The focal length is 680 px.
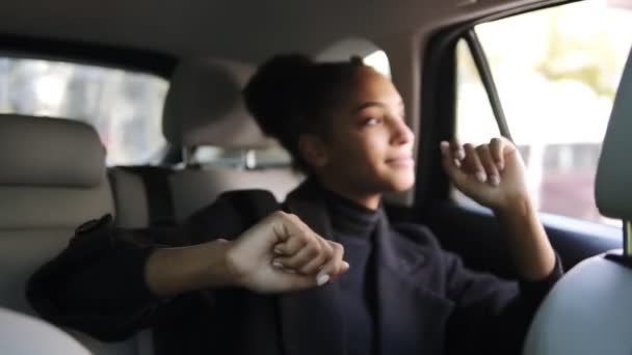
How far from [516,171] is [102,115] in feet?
4.31

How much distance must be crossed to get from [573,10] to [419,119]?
0.60 metres

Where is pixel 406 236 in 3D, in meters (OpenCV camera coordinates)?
(0.20, 0.13, 1.48)

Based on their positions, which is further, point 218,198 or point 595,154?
point 218,198

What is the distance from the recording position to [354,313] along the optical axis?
48.9 inches

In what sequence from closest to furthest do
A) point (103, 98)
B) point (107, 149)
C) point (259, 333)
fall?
point (259, 333), point (107, 149), point (103, 98)

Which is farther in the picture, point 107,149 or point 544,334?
point 107,149

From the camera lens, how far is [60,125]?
4.54ft

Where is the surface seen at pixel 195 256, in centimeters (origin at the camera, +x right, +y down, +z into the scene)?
(-17, 11, 96)

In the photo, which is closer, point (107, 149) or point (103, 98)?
point (107, 149)

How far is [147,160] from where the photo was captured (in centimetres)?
214

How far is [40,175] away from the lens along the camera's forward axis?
53.2 inches

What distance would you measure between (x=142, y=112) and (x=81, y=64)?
23 cm

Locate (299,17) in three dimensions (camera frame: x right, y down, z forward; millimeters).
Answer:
(-41, -406, 1727)

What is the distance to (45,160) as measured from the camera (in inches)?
53.1

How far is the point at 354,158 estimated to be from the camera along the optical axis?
1.32 m

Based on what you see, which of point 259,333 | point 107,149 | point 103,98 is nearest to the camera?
point 259,333

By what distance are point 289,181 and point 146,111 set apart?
590mm

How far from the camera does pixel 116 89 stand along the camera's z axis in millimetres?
2176

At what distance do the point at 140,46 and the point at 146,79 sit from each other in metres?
0.15

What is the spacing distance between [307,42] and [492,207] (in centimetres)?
84

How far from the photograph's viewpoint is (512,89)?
4.99 ft

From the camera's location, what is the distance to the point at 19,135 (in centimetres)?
132
